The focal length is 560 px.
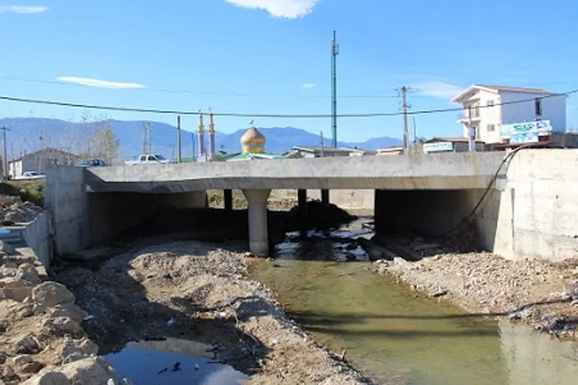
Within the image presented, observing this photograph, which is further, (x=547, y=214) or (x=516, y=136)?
(x=516, y=136)

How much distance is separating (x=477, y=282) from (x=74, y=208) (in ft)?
57.0

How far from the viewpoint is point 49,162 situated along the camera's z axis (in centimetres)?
2838

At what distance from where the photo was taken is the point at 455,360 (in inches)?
458

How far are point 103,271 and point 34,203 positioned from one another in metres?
9.28

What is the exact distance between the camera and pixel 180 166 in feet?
80.4

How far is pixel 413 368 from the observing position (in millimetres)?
11139

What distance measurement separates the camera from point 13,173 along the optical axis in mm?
56491

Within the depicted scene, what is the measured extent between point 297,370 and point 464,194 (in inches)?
558

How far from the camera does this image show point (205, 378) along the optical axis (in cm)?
1051

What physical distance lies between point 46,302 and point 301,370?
489cm

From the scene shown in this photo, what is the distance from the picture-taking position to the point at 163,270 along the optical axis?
66.9 ft

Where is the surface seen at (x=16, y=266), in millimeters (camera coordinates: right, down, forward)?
(-6420, 1756, 13370)

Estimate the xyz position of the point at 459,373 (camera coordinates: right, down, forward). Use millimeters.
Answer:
(3313, 3503, 10854)

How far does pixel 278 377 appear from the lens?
405 inches

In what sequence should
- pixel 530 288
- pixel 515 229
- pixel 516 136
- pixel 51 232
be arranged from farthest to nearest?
pixel 516 136, pixel 51 232, pixel 515 229, pixel 530 288

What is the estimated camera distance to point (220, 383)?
10.2 metres

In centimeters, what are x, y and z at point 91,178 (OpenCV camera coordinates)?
(-915, -67, 2634)

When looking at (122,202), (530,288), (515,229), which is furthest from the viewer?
(122,202)

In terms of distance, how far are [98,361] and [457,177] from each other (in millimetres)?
15773

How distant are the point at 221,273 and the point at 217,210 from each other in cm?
1470

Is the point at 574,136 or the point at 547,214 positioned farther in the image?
the point at 574,136
